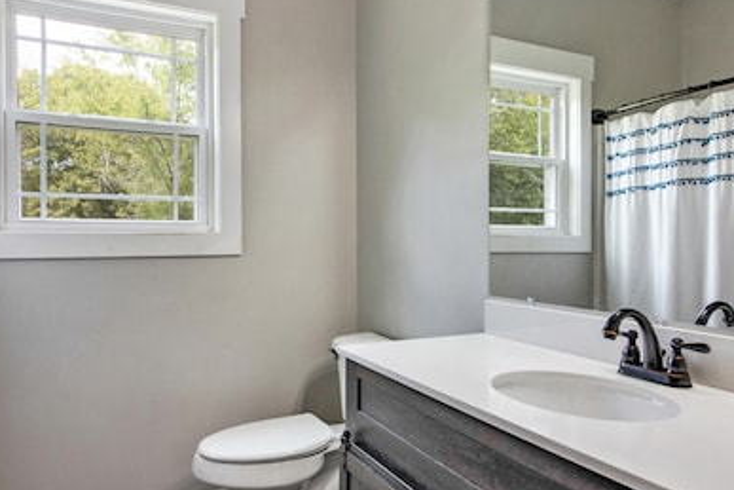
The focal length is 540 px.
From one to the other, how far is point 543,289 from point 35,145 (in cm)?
193

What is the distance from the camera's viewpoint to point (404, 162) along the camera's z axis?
7.10ft

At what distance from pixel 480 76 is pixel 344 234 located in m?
1.08

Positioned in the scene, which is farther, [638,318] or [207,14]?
[207,14]

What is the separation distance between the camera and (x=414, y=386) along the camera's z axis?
1118mm

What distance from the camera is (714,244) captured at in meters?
1.16

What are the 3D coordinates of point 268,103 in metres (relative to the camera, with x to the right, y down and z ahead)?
(-0.43, -0.62, 2.40)

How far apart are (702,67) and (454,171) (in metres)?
0.83

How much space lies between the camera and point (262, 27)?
2389mm

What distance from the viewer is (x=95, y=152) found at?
2200mm

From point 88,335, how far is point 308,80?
4.64ft

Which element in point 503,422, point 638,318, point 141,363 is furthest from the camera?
point 141,363

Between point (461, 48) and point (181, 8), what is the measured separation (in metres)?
1.21

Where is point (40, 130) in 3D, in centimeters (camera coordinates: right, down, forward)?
(-125, -44, 210)

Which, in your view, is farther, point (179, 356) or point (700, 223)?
point (179, 356)

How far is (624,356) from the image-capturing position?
1.18 meters

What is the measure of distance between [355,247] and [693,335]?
165 cm

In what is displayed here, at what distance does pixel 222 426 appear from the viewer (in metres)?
2.32

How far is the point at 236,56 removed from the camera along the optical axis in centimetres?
232

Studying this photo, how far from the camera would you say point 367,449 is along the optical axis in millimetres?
1331

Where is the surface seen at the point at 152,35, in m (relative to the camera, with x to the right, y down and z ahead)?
(-0.90, -0.88, 2.29)

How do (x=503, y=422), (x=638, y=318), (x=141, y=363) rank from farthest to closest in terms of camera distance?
(x=141, y=363) → (x=638, y=318) → (x=503, y=422)

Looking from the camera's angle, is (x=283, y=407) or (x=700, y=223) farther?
(x=283, y=407)
